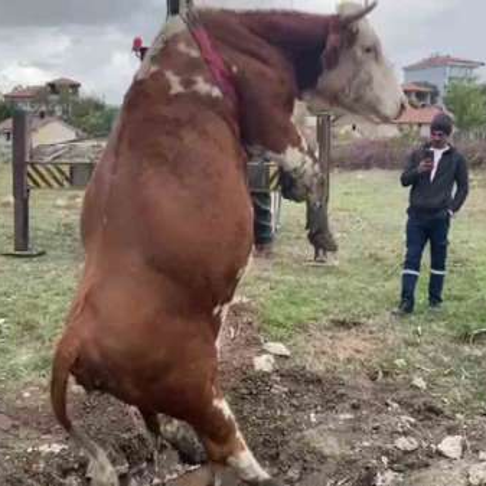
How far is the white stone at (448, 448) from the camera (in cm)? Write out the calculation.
Edge pixels: (436, 447), (463, 447)
Physical span ~ 16.6 cm
Span in pixels = 463 - 436 = 27 px
Focal length ~ 810 px
Depth = focal length * physical span / span in pixels = 810 * 16.6 / 27 = 498.0 cm
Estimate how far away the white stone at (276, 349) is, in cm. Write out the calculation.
Edge pixels: (262, 346), (290, 352)
Physical span ~ 22.6 cm
Span in pixels = sqrt((290 - 262)**2 + (352 - 346)**2) = 29 px
Depth = focal length * physical span / span in pixels = 810 * 22.6 / 29 = 631.2 cm
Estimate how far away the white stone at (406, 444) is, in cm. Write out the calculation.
Edge pixels: (393, 443), (419, 444)
Physical span ~ 15.8 cm
Span in pixels = sqrt((419 - 393)**2 + (444 - 443)**2) = 26 px
Depth = focal length * physical span / span in pixels = 810 * 15.8 / 26 = 492.2 cm
